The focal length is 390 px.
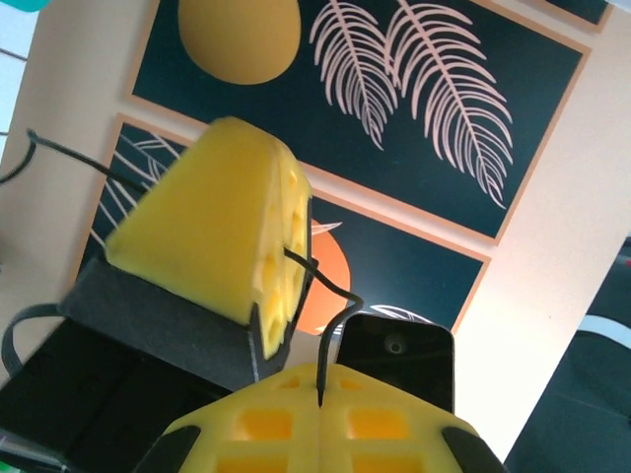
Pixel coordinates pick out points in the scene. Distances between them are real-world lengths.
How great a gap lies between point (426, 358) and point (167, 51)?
1.918ft

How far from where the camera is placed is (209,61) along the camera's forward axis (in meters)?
0.571

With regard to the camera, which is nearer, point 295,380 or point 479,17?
point 295,380

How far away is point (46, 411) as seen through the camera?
0.104m

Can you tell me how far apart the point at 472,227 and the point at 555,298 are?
20.4 centimetres

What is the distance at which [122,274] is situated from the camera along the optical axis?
3.38 inches

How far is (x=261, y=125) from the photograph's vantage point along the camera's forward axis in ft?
1.940

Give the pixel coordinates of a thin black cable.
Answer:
(353, 300)

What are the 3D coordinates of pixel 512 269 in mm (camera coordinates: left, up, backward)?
(-334, -52, -652)

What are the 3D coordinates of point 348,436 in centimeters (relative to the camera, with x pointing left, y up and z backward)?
(-0.6, -3.3, -6.6)

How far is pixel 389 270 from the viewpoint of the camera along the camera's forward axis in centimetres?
64.1

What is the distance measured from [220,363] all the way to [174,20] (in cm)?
60.2

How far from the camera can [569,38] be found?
22.84 inches

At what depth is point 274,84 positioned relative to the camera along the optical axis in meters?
0.581

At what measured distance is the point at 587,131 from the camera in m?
0.610

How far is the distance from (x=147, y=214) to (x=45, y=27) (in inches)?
23.66

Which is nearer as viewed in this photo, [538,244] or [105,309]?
[105,309]

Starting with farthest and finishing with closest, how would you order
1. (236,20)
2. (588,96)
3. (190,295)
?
(588,96)
(236,20)
(190,295)
